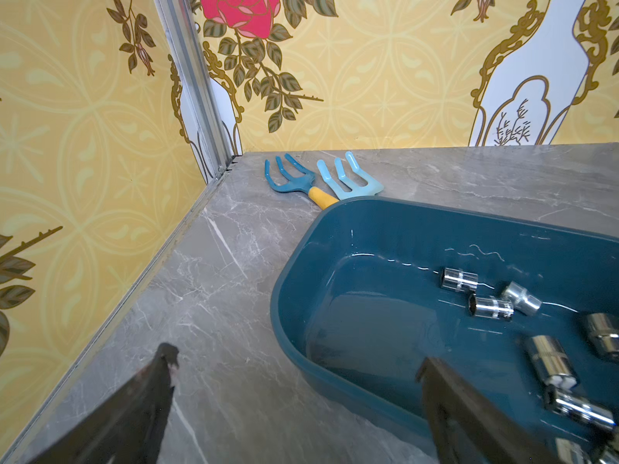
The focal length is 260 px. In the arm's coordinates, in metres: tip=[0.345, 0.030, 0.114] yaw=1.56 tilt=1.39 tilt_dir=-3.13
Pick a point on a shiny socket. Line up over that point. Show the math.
Shiny socket: at (547, 355)
Where the gripper would land: (313, 460)
Gap right in the image ≈ 0.165 m
Gap up in the image ≈ 0.045 m
Image right, in the arm's axes = (cos(yaw), sin(yaw)) = (cos(1.56), sin(1.56)) = (0.011, 1.000)
Image up, in the arm's axes = (-sin(yaw), cos(yaw)) = (-1.000, 0.011)
Move = gap right · image right + gap up · image up = 0.165 · (0.011, 1.000) + 0.045 · (-1.000, 0.011) = (-0.043, 0.165) m
Goal = tip + move = (0.345, 0.030) + (-0.043, 0.165) = (0.302, 0.195) m
Distance to move = √((-0.043)² + 0.165²) = 0.171 m
Lined up already (within 0.02 m)? 0.171 ≥ 0.02, so no
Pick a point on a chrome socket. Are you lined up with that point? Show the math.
Chrome socket: at (527, 303)
Where the gripper would land: (313, 460)
Gap right in the image ≈ 0.177 m
Gap up in the image ≈ 0.083 m
Image right, in the arm's axes = (cos(yaw), sin(yaw)) = (cos(1.56), sin(1.56)) = (0.011, 1.000)
Image up, in the arm's axes = (-sin(yaw), cos(yaw)) = (-1.000, 0.011)
Move = gap right · image right + gap up · image up = 0.177 · (0.011, 1.000) + 0.083 · (-1.000, 0.011) = (-0.081, 0.178) m
Goal = tip + move = (0.345, 0.030) + (-0.081, 0.178) = (0.264, 0.208) m
Distance to move = √((-0.081)² + 0.178²) = 0.196 m
Lined up (within 0.02 m)? 0.196 ≥ 0.02, so no
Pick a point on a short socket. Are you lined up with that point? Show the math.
Short socket: at (457, 281)
Where the gripper would land: (313, 460)
Gap right in the image ≈ 0.135 m
Gap up in the image ≈ 0.107 m
Image right, in the arm's axes = (cos(yaw), sin(yaw)) = (cos(1.56), sin(1.56)) = (0.011, 1.000)
Image up, in the arm's axes = (-sin(yaw), cos(yaw)) = (-1.000, 0.011)
Move = gap right · image right + gap up · image up = 0.135 · (0.011, 1.000) + 0.107 · (-1.000, 0.011) = (-0.106, 0.136) m
Goal = tip + move = (0.345, 0.030) + (-0.106, 0.136) = (0.239, 0.166) m
Distance to move = √((-0.106)² + 0.136²) = 0.172 m
Lined up (within 0.02 m)? 0.172 ≥ 0.02, so no
